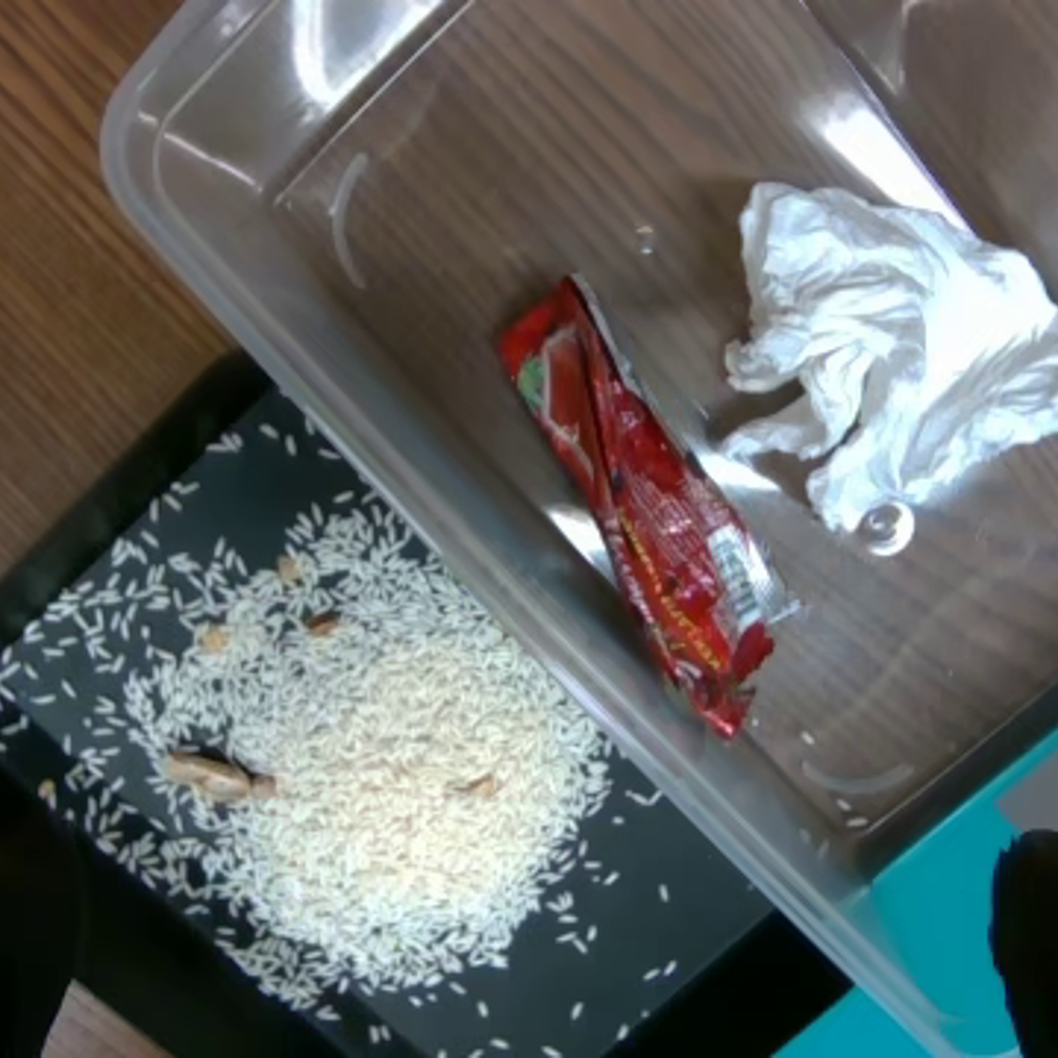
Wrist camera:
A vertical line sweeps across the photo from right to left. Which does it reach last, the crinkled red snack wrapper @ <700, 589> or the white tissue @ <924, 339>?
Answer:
the crinkled red snack wrapper
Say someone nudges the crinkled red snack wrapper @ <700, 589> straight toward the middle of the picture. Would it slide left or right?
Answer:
left
